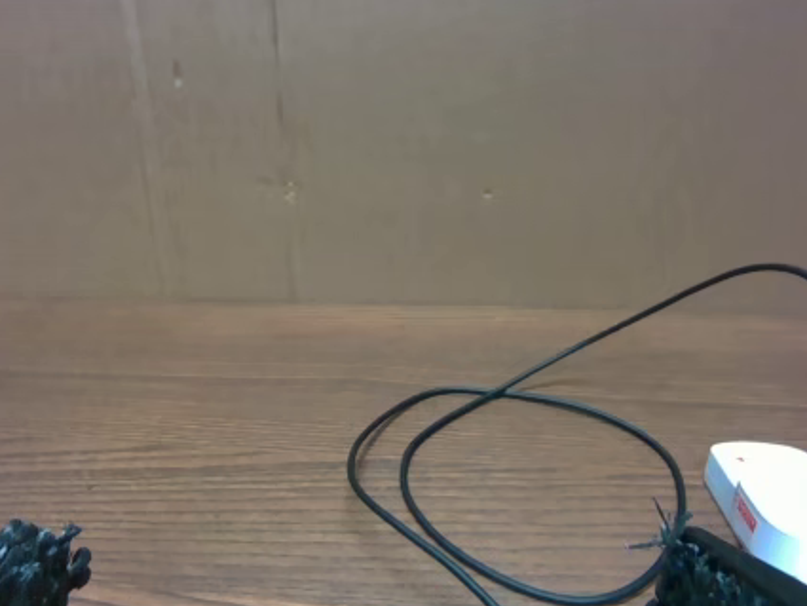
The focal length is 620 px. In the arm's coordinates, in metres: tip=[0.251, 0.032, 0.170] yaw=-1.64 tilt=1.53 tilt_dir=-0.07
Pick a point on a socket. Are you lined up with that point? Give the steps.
Socket: at (802, 510)
Going straight down, the gripper lands: below the image
Error right in the image ~ 0.193 m
Error up in the image ~ 0.145 m
Image right, in the arm's axes = (cos(yaw), sin(yaw)) = (cos(-1.64), sin(-1.64)) = (-0.069, -0.998)
Image up, in the arm's axes = (-sin(yaw), cos(yaw)) = (0.998, -0.069)
Move = error right * image right + error up * image up = 0.193 * (-0.069, -0.998) + 0.145 * (0.998, -0.069) = (0.131, -0.203) m
Goal = tip + move = (0.251, 0.032) + (0.131, -0.203) = (0.382, -0.171) m
Length of the move = sqrt(0.131**2 + (-0.203)**2) = 0.242 m
Lined up (within 0.02 m)? 0.242 >= 0.02, so no
